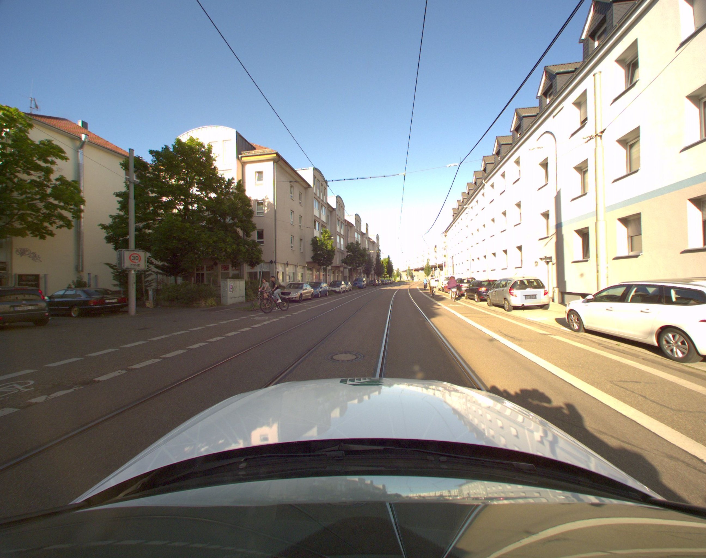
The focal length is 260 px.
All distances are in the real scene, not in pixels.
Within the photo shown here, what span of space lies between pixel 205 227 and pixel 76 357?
16.3 metres

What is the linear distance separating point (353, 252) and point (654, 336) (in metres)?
40.5

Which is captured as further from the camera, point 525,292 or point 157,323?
point 525,292

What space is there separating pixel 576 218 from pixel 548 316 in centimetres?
593

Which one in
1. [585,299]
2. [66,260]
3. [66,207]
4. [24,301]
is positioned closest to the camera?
[585,299]

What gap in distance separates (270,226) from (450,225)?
33563 mm

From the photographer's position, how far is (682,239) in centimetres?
803

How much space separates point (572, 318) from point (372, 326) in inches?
230

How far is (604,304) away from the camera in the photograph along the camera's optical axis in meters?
6.48

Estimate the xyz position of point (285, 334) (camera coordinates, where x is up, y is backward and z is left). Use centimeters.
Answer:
(-161, -756, 209)

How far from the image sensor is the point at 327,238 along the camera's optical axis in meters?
30.9

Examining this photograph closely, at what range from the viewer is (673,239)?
8.29m

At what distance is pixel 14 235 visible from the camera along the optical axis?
17.5 m

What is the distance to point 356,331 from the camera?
7622mm

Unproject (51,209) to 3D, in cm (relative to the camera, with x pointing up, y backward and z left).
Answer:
(470, -1848, 2141)

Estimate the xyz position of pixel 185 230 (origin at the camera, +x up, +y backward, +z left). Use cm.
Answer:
(285, -1637, 1071)

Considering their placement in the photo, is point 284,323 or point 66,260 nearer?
point 284,323

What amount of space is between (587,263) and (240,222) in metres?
19.5

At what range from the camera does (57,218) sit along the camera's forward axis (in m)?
20.0

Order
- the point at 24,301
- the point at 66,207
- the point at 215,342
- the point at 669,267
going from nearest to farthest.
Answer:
the point at 215,342 < the point at 669,267 < the point at 24,301 < the point at 66,207

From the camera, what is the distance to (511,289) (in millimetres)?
12137

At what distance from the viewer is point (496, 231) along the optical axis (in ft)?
75.8
